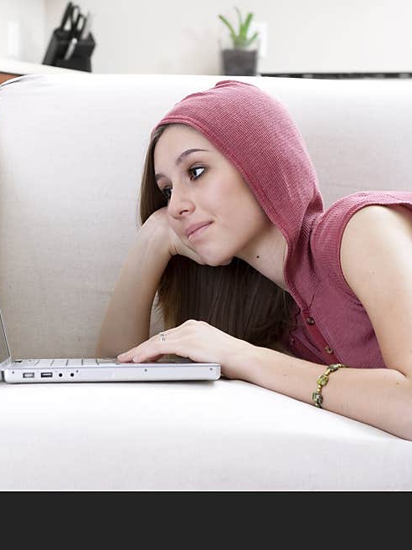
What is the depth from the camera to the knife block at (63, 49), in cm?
367.6
